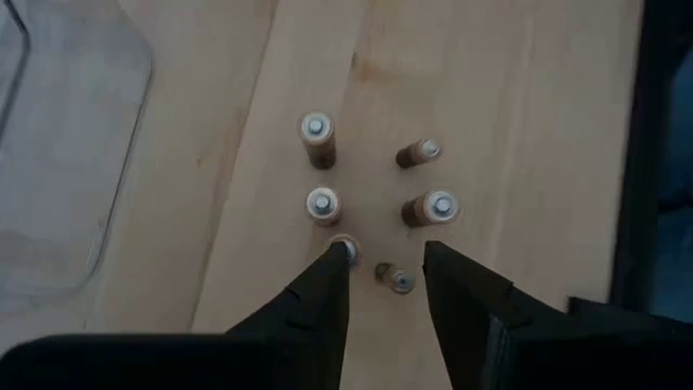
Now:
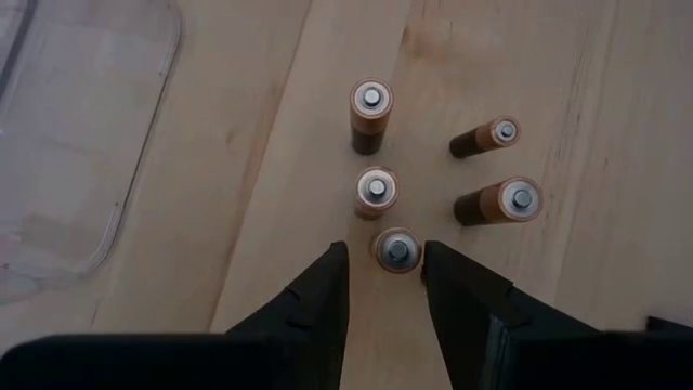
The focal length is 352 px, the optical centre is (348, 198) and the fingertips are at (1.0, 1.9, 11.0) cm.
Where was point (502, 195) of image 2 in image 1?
[426, 203]
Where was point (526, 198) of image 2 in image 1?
[446, 205]
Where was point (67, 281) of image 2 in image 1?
[59, 295]
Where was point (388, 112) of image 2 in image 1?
[330, 137]
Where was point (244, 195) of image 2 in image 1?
[215, 211]
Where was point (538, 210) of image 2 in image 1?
[457, 213]
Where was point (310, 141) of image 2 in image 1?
[272, 159]
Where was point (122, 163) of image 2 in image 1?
[103, 188]
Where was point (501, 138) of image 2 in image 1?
[427, 155]
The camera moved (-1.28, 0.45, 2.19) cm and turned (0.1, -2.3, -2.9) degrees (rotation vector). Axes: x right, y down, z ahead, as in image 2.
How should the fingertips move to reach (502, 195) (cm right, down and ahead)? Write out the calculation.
In image 1: (426, 203)
Lens distortion: small
Corrected for the turn = (426, 203) rotated by (-0.1, 2.3, 2.9) degrees = (441, 208)
Parallax in x = 441 - 502 = -61 px
Pixels from centre = 441 - 348 = 93 px
Depth = (focal length · move right - pixels from centre · move ahead) / parallax = (352 · (-1.28) - 93 · 2.19) / (-61) = (-450.56 - 203.67) / (-61) = -654.23 / (-61) = 10.7 cm
Right of the camera = (x - centre x) · depth / focal length = (502 - 348) · 10.7 / 352 = 4.7 cm
Down from the camera = (y - centre y) · depth / focal length = (195 - 198) · 10.7 / 352 = -0.1 cm
From the fingertips = (right, down, depth) - fingertips = (4.7, -0.1, 10.7) - (1.0, 1.9, 11.0) = (3.7, -2.0, -0.3) cm
Would closing now pinch that exact spot? no
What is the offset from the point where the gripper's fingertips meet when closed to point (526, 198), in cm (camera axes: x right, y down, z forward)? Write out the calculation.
In image 1: (446, 205)
Lens distortion: small
Corrected for the turn = (446, 205) rotated by (-0.1, 2.3, 2.9) degrees = (461, 211)
Parallax in x = 461 - 526 = -65 px
Pixels from centre = 461 - 348 = 113 px
Depth = (focal length · move right - pixels from centre · move ahead) / parallax = (352 · (-1.28) - 113 · 2.19) / (-65) = (-450.56 - 247.47) / (-65) = -698.03 / (-65) = 10.7 cm
Right of the camera = (x - centre x) · depth / focal length = (526 - 348) · 10.7 / 352 = 5.4 cm
Down from the camera = (y - centre y) · depth / focal length = (198 - 198) · 10.7 / 352 = 0.0 cm
From the fingertips = (right, down, depth) - fingertips = (5.4, 0.0, 10.7) - (1.0, 1.9, 11.0) = (4.4, -1.9, -0.3) cm
Would closing now pinch that exact spot? no
